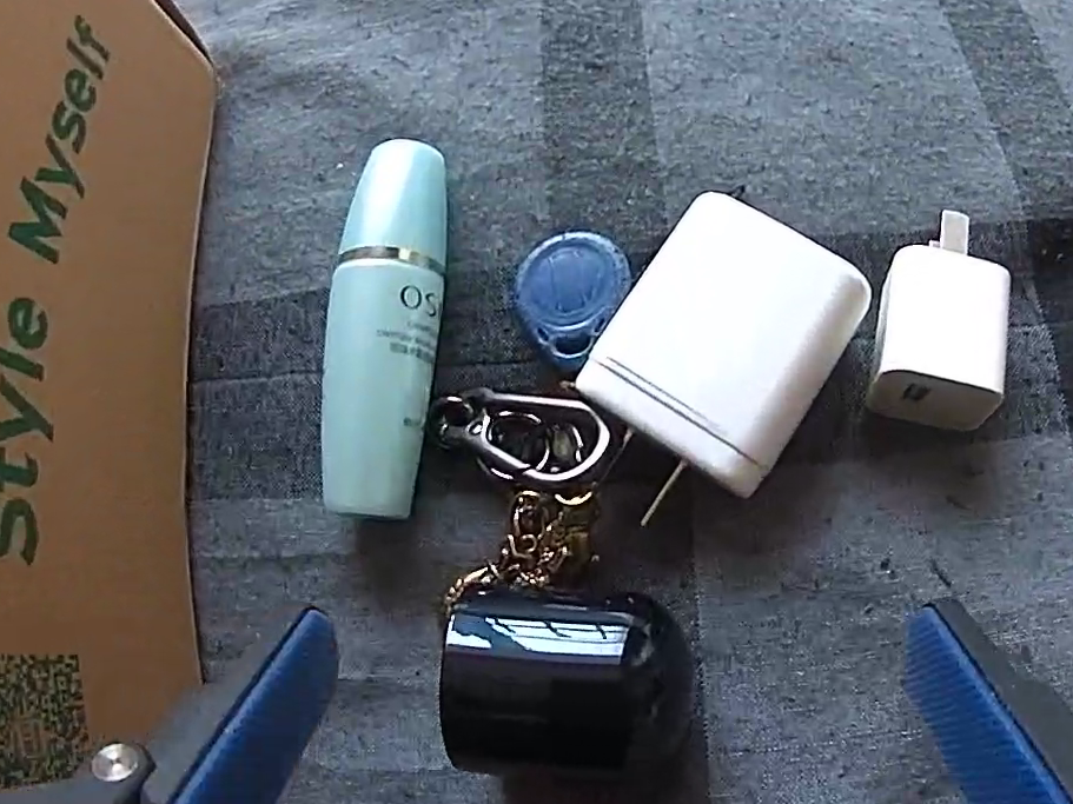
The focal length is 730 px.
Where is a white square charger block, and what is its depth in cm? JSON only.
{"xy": [723, 340], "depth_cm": 13.5}
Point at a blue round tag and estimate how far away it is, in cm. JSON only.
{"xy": [573, 287], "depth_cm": 15.7}
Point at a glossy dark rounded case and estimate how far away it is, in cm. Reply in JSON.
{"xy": [564, 688], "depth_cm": 11.2}
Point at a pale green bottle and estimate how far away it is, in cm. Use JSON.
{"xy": [388, 329], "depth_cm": 14.5}
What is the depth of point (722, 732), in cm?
13.3
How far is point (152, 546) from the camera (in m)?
0.137
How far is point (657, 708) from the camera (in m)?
0.115
